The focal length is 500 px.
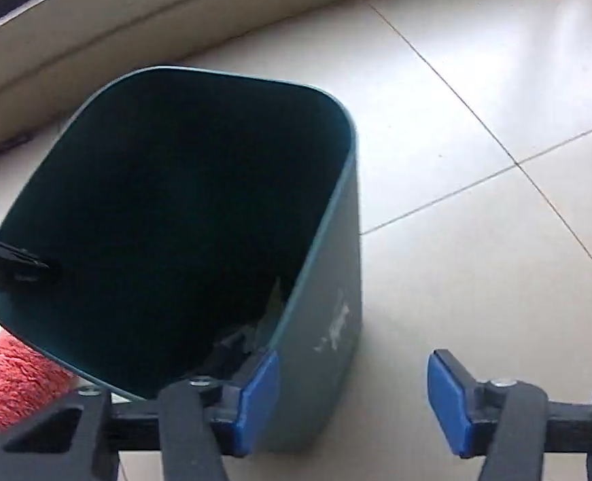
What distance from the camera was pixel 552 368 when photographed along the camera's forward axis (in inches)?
16.91

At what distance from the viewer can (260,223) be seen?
1.420 ft

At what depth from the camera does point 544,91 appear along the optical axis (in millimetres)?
616

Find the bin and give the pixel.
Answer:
[319,202]

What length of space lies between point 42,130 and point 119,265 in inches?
18.12

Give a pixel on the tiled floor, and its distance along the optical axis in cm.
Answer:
(571, 120), 58.4 cm

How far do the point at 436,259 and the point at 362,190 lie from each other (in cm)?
12.0

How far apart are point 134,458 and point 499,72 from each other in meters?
0.663

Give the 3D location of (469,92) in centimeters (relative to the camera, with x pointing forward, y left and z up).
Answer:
(63.1, -23.0, 20.1)

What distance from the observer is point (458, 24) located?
716mm

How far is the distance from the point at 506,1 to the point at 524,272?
52.2cm

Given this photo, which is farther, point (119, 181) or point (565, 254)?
point (565, 254)

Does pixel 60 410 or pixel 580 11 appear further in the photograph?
pixel 580 11

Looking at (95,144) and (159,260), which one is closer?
(95,144)

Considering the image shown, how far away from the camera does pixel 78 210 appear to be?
363 millimetres

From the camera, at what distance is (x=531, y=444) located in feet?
0.219

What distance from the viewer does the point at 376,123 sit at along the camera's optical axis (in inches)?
24.56

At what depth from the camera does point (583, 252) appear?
48.5cm

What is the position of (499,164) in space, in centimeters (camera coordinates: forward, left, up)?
(56.3, -24.1, 9.1)
